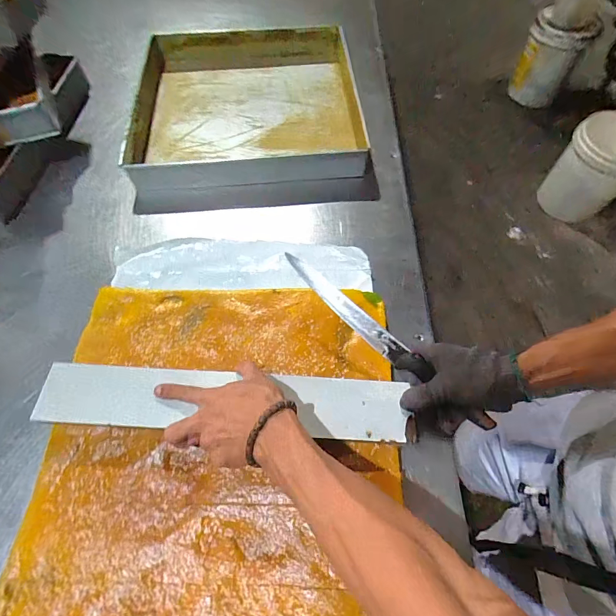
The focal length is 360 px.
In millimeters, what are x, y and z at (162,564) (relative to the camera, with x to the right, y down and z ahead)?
(-155, 273, 385)

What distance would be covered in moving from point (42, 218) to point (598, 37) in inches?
104.21

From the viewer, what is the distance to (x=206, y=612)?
363 millimetres

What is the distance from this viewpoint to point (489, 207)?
1775mm

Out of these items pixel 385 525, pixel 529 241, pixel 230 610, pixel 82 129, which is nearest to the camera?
pixel 385 525

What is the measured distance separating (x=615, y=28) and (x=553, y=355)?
252.7 centimetres

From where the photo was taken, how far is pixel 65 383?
43.5cm

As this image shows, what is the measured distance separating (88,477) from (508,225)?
1898 mm

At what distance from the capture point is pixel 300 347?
497mm

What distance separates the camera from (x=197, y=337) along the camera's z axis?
20.25 inches

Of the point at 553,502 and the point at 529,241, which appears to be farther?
the point at 529,241

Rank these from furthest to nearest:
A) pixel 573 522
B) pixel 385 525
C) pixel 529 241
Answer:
pixel 529 241
pixel 573 522
pixel 385 525

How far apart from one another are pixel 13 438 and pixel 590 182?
7.308 feet

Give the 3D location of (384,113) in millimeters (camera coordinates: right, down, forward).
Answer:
(241, -611, 1137)

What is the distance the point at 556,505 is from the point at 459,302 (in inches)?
58.01

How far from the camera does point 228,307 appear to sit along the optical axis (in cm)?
53.1

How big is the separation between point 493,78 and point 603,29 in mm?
526

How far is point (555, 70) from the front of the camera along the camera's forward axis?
213.6 cm

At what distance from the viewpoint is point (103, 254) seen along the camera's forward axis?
629 millimetres

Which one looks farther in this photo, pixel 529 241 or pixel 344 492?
pixel 529 241

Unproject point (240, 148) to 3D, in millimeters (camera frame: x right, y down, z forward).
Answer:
(-139, -329, 745)

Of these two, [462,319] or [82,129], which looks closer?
[82,129]

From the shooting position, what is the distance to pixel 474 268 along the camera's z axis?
1811mm
